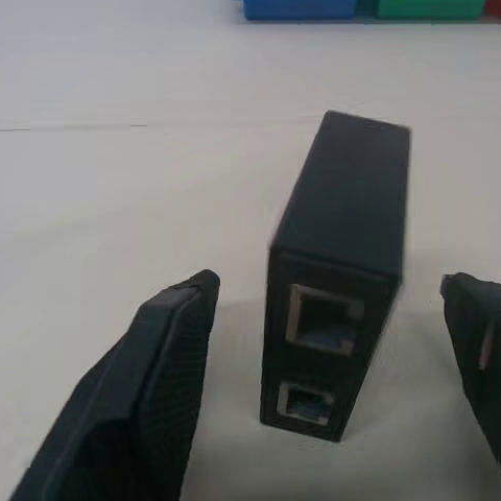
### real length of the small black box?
7.5 cm

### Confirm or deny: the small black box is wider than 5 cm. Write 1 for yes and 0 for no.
0

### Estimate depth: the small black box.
6.4 cm

